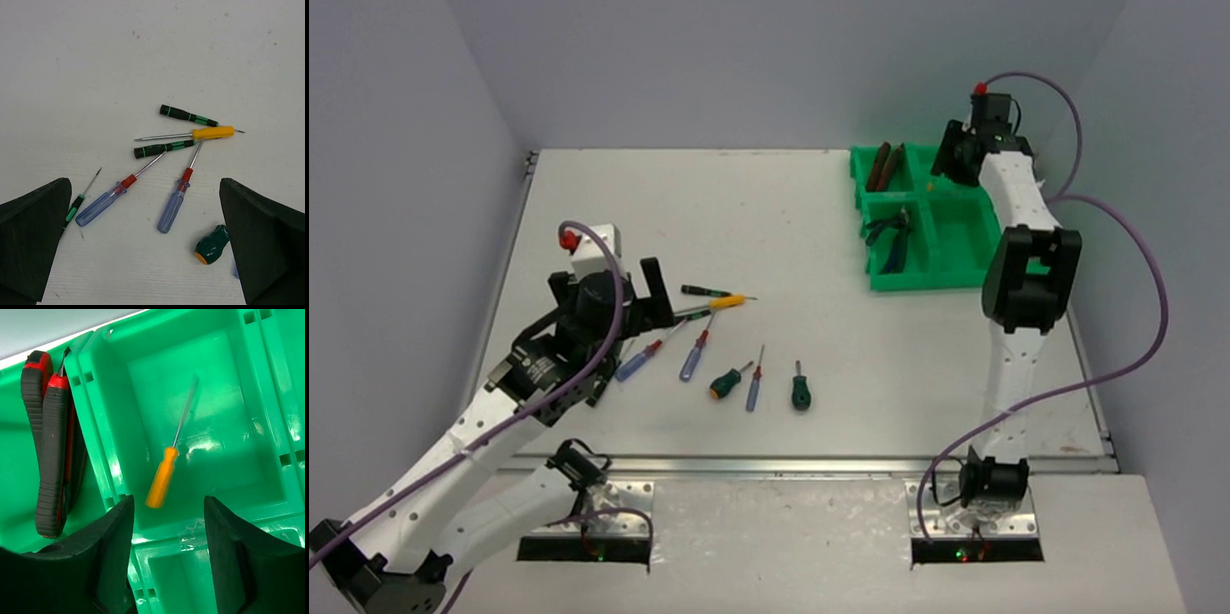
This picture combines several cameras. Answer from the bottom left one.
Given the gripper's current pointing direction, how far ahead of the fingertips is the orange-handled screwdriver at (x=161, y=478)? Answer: 5.5 centimetres
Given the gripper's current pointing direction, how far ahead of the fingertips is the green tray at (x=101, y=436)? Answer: 5.0 centimetres
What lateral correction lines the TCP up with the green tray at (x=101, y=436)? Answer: 4.6 centimetres left
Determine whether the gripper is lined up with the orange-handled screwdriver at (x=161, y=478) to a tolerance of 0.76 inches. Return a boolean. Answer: False
